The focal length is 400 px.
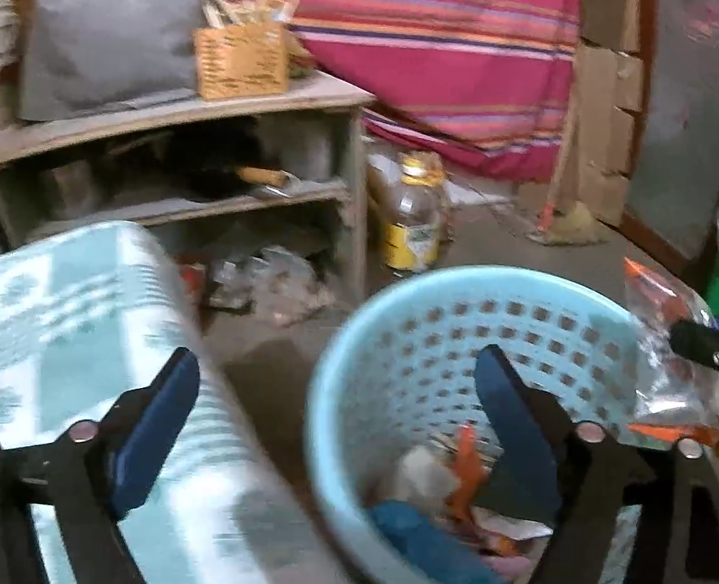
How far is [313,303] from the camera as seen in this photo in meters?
0.982

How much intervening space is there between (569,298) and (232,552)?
28.1 centimetres

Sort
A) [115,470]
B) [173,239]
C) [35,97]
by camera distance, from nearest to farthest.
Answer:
[115,470] < [35,97] < [173,239]

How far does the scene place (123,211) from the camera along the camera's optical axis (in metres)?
0.696

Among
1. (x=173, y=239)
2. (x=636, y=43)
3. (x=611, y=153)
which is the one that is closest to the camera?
(x=173, y=239)

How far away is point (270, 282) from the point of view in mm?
895

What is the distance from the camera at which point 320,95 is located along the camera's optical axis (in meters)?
0.610

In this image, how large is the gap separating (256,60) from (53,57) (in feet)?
1.498

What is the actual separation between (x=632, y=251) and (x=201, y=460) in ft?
5.269

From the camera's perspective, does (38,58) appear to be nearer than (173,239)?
Yes

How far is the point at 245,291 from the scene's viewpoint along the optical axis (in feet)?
2.908

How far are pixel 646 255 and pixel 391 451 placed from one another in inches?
57.54

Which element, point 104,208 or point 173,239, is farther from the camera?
point 173,239

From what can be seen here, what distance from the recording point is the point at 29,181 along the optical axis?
60.2 centimetres

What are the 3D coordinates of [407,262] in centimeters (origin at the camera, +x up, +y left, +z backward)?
(7.9, -13.1, -107.8)

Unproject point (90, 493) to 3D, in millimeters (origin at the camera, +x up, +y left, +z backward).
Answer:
(-38, 47, -52)

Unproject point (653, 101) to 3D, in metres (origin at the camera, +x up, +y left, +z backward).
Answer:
(0.663, -1.127, -1.047)

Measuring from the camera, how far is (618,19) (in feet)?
3.242

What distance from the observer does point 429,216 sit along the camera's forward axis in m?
1.052

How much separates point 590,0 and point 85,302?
175.5 cm

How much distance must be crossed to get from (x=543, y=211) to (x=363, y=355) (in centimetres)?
135.1

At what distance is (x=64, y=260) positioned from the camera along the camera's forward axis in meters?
0.314

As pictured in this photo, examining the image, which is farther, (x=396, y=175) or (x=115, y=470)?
(x=396, y=175)
